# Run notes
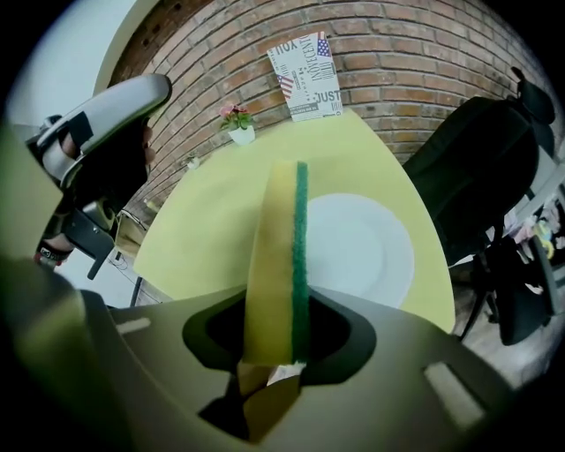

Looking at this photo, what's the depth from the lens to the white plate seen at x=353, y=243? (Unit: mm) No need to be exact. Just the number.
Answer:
136
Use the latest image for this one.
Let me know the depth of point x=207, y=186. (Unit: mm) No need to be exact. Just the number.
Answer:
366
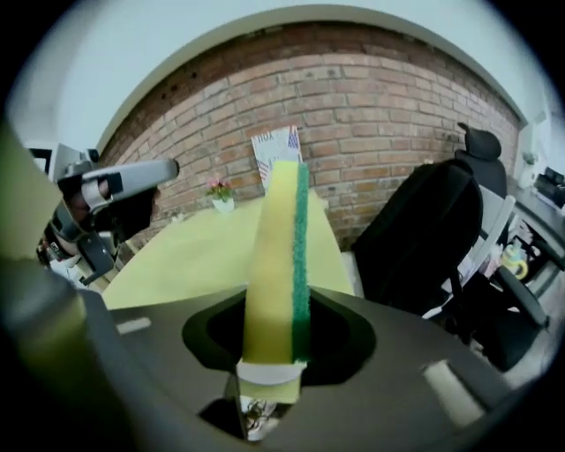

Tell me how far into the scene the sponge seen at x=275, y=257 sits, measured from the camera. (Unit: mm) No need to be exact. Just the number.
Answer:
89
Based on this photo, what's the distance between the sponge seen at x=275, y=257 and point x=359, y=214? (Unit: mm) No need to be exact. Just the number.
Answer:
661
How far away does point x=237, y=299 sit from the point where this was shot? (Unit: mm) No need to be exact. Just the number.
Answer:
71
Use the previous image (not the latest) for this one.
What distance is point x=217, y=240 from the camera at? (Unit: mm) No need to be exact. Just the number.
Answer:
221
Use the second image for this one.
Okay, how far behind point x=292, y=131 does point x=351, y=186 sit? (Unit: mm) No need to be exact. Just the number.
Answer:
158
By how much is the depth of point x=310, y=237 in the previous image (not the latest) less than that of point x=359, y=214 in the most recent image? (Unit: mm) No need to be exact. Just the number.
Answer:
462
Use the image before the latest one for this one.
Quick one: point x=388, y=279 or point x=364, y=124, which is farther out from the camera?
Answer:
point x=364, y=124
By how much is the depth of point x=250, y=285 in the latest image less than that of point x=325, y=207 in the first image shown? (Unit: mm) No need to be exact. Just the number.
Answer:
87
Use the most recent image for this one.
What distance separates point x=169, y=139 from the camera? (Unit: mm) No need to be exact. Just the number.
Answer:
474
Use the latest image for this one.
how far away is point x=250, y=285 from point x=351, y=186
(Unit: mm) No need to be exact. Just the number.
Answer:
609
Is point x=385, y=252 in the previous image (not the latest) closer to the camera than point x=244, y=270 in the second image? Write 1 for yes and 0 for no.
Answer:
1
